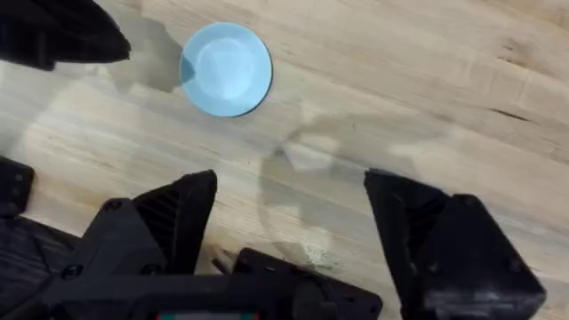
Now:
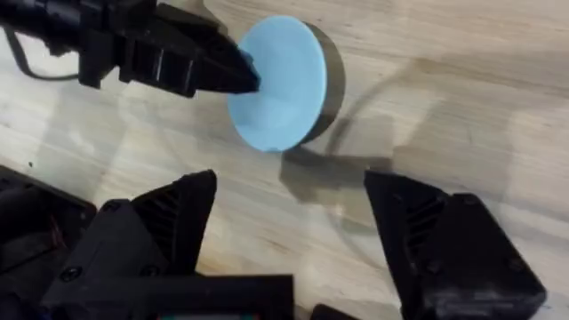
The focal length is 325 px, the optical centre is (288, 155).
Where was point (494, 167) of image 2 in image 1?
[367, 146]
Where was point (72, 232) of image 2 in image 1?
[2, 193]
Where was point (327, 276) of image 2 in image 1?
[253, 225]
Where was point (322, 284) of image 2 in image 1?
[249, 231]
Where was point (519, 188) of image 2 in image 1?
[380, 159]
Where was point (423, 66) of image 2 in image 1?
[329, 77]
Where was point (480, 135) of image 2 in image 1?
[360, 125]
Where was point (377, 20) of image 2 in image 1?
[303, 43]
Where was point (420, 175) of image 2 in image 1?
[323, 149]
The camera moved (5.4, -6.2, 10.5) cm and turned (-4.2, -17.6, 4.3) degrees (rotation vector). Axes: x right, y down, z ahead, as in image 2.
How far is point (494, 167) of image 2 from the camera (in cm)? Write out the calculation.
Same point in image 1: (367, 146)
Lens distortion: small
Corrected for the turn = (367, 146) rotated by (4.2, 17.6, -4.3) degrees = (484, 108)
Parallax in y = 108 − 167 = -59 px
Pixels from centre = 108 − 155 = -47 px
Depth = (focal length × move down − pixels from centre × move ahead) / parallax = (325 × (-6.2) − (-47) × 10.5) / (-59) = (-2015 − (-493.5)) / (-59) = -1521.5 / (-59) = 25.8 cm
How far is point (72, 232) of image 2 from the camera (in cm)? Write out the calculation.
Same point in image 1: (2, 193)
Lens distortion: small
Corrected for the turn = (2, 193) rotated by (4.2, 17.6, -4.3) degrees = (148, 178)
Parallax in x = 148 − 72 = 76 px
Pixels from centre = 148 − 288 = -140 px
Depth = (focal length × move right − pixels from centre × move ahead) / parallax = (325 × 5.4 − (-140) × 10.5) / 76 = (1755 − (-1470)) / 76 = 3225 / 76 = 42.4 cm
